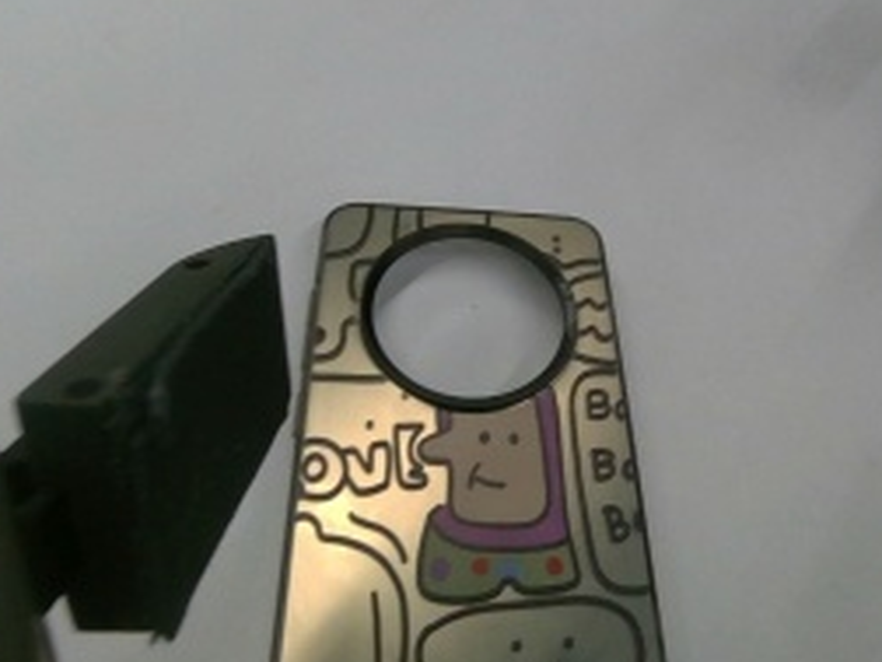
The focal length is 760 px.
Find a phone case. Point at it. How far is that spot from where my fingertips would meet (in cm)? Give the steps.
Where the fingertips would meet: at (589, 280), depth ≈ 11.2 cm
Phone case: at (467, 572), depth ≈ 15.9 cm
Forward = object depth - fingertip depth = 15.9 - 11.2 = 4.7 cm
Right of the fingertips ≈ -2.1 cm
Down from the fingertips ≈ 6.2 cm
Total distance = √(forward² + right² + down²) = √(4.7² + (-2.1)² + 6.2²) = 8.1 cm
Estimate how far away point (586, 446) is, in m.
0.180
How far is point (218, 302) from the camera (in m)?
0.081
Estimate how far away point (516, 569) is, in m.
0.161
